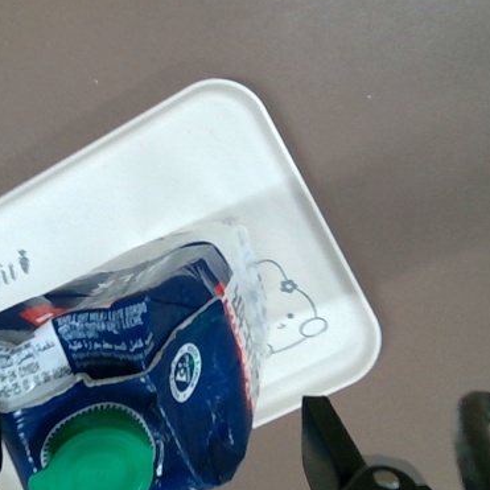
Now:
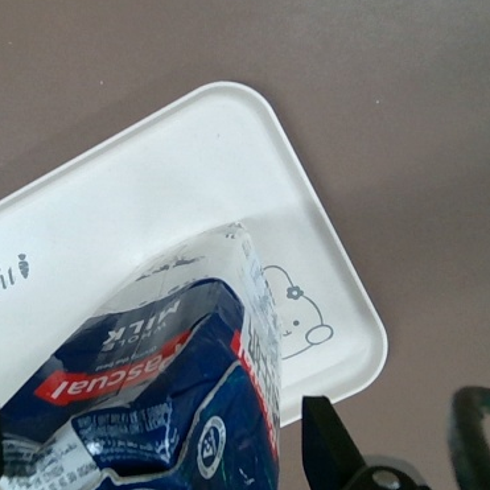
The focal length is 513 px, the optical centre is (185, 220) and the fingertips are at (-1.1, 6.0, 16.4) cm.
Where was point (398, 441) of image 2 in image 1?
[393, 434]
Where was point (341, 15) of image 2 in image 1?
[332, 10]
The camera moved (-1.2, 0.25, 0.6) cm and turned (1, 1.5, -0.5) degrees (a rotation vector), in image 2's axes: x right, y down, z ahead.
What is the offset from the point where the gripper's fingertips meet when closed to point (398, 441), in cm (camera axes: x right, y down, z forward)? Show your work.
Same point in image 1: (393, 434)
Lens distortion: small
With the camera's turn undone = (393, 434) rotated by (-1, -1.5, 0.5) degrees = (377, 444)
Disparity in x = 377 - 398 = -21 px
Pixels from centre = 377 - 185 = 192 px
Depth = (focal length * move right - pixels from centre * move ahead) / disparity = (513 * (-1.2) - 192 * 0.6) / (-21) = (-615.6 - 115.2) / (-21) = -730.8 / (-21) = 34.8 cm
Right of the camera ~ 14.6 cm
Down from the camera ~ 15.2 cm
From the fingertips = (right, down, depth) - fingertips = (14.6, 15.2, 34.8) - (-1.1, 6.0, 16.4) = (15.7, 9.2, 18.4) cm
Is that point where the fingertips would close? no
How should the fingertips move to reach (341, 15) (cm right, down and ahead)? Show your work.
Same point in image 1: (332, 10)
Lens distortion: small
With the camera's turn undone = (332, 10) rotated by (-1, -1.5, 0.5) degrees = (318, 23)
Disparity in x = 318 - 341 = -23 px
Pixels from centre = 318 - 185 = 133 px
Depth = (focal length * move right - pixels from centre * move ahead) / disparity = (513 * (-1.2) - 133 * 0.6) / (-23) = (-615.6 - 79.8) / (-23) = -695.4 / (-23) = 30.2 cm
Right of the camera = (x - centre x) * depth / focal length = (341 - 185) * 30.2 / 513 = 9.2 cm
Down from the camera = (y - centre y) * depth / focal length = (15 - 220) * 30.2 / 513 = -12.1 cm
From the fingertips = (right, down, depth) - fingertips = (9.2, -12.1, 30.2) - (-1.1, 6.0, 16.4) = (10.3, -18.1, 13.8) cm
Is that point where the fingertips would close? no
